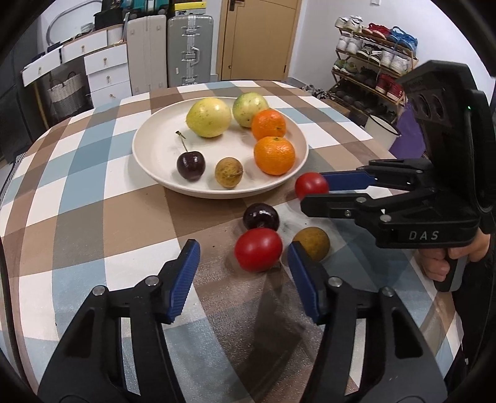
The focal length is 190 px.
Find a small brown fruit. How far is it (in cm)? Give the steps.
Position in the image: (229, 168)
Edge pixels: (220, 184), (237, 160)
Apparent size = √((237 - 220)² + (184 - 160)²) = 29 px
Physical size ≈ 2.9 cm
Distance from the camera = focal length · physical size / apparent size = 190 · 2.9 / 29 = 19.0 cm
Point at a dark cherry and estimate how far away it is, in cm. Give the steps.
Position in the image: (260, 214)
Edge pixels: (243, 215), (278, 217)
Apparent size = √((278 - 243)² + (217 - 215)²) = 35 px
Physical size ≈ 3.0 cm
Distance from the camera = focal length · physical size / apparent size = 190 · 3.0 / 35 = 16.3 cm
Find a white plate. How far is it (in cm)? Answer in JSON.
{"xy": [157, 147], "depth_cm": 23.2}
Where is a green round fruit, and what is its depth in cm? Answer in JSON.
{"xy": [209, 118], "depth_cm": 22.4}
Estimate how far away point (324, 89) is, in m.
1.881
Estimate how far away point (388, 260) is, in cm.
16.2
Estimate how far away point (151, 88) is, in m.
1.318
